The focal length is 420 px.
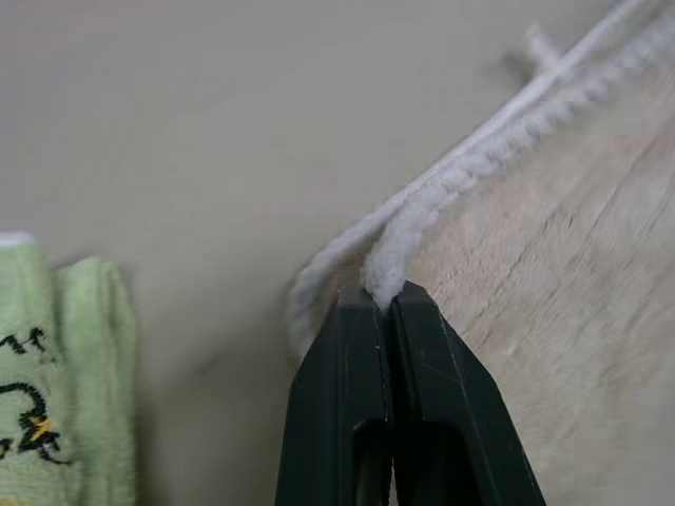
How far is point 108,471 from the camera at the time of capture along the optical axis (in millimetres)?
138

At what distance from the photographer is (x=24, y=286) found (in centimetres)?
16.4

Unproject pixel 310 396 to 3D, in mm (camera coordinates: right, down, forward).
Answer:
(-4, 21, 62)

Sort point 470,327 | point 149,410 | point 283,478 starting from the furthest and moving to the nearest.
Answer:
point 149,410, point 470,327, point 283,478

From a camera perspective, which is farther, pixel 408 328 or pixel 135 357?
pixel 135 357

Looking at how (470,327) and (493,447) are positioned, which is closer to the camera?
(493,447)

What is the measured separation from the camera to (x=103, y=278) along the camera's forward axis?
0.18 metres

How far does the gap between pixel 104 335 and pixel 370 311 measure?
13.6 centimetres

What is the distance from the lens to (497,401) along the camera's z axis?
6.3 centimetres

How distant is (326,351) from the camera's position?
6.9cm

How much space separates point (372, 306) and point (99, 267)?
15.1 centimetres

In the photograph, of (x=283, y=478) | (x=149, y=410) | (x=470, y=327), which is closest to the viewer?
(x=283, y=478)

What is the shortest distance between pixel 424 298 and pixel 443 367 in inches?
0.70

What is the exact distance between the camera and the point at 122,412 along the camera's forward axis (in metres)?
0.16

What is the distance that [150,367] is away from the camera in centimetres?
17.3

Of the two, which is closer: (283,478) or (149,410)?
(283,478)

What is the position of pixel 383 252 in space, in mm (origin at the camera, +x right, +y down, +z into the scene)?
(11, 0, 102)

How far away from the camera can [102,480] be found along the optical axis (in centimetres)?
13.6

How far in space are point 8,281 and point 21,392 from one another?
4.9 centimetres

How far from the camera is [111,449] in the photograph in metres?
0.14

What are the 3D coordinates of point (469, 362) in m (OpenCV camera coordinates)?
(0.022, 0.018, 0.068)

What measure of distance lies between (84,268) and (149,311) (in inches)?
1.28

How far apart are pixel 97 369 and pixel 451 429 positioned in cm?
14.8
